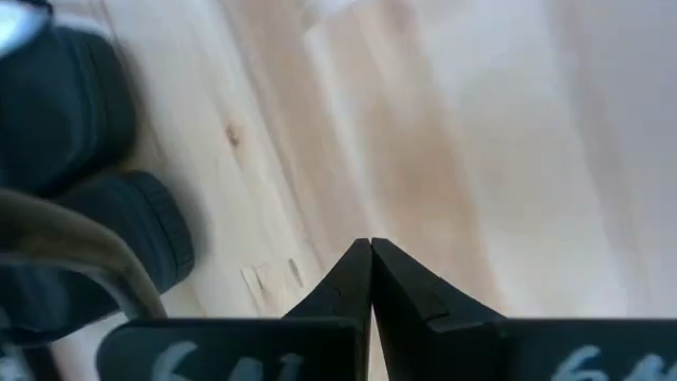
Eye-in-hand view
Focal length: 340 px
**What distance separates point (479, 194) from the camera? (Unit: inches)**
about 5.2 inches

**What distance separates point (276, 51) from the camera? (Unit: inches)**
about 6.1 inches

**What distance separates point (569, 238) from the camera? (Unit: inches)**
about 4.9 inches

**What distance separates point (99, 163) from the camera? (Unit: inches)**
about 8.0 inches

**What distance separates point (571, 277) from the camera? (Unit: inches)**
about 5.0 inches

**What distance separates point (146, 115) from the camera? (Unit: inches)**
about 7.8 inches

